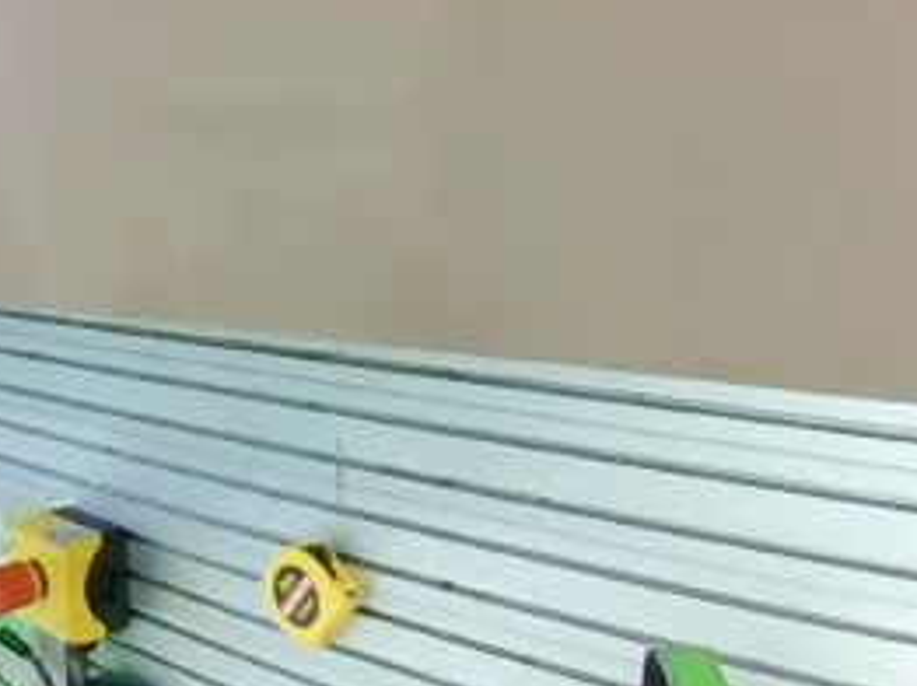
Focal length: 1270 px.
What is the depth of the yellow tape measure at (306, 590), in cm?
78.9
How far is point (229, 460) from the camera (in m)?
0.82
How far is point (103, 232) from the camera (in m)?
0.64
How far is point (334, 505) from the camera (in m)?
0.75
